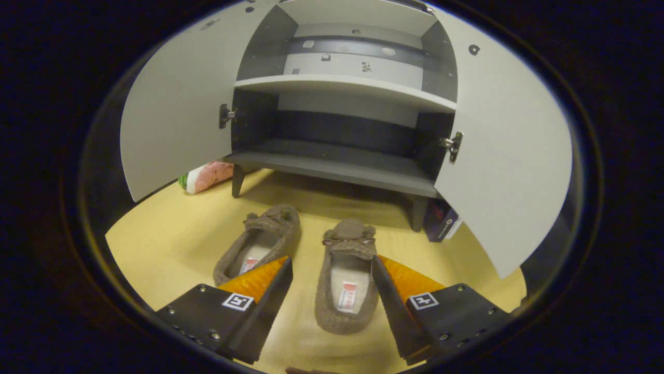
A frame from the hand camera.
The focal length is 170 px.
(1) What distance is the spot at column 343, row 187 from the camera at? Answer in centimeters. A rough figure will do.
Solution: 49 cm
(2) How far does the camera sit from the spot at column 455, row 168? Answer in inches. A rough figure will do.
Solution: 8 in
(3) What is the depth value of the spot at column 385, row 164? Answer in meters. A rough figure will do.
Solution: 0.38 m
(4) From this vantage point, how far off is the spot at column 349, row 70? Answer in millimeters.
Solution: 415 mm
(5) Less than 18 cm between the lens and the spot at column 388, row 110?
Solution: no
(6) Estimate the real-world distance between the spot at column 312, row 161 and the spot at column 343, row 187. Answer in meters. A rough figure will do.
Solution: 0.19 m
